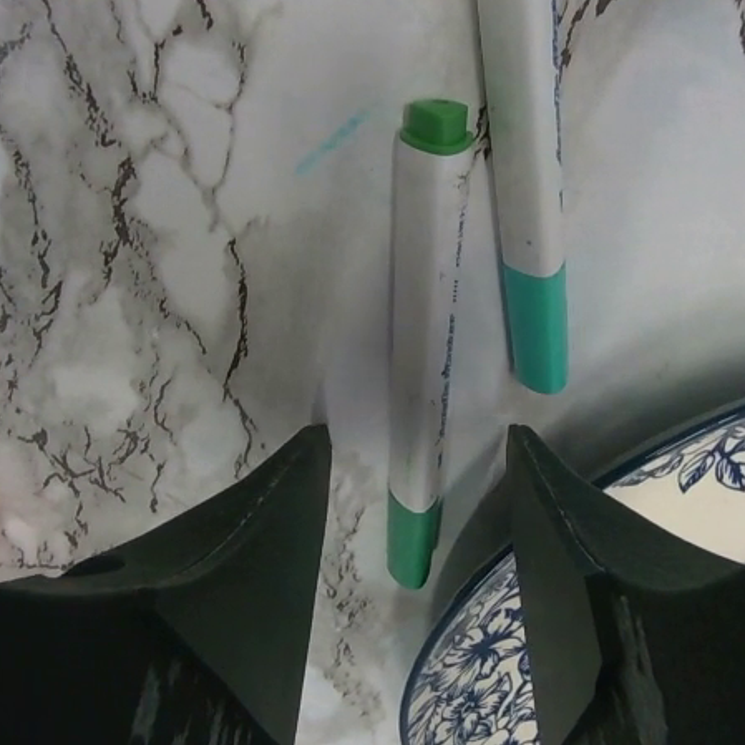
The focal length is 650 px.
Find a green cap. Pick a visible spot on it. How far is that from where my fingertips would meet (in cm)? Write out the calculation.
Where the fingertips would meet: pixel (417, 439), depth ≈ 14.9 cm
Green cap: pixel (433, 121), depth ≈ 11.1 cm
Ahead = object depth - fingertip depth = 11.1 - 14.9 = -3.8 cm
Right of the fingertips ≈ 0.4 cm
Down from the fingertips ≈ -5.9 cm
Distance = sqrt(ahead^2 + right^2 + down^2) = sqrt((-3.8)^2 + 0.4^2 + (-5.9)^2) = 7.0 cm
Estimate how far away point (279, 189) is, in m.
0.119
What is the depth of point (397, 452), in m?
0.156
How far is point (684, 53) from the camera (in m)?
0.119
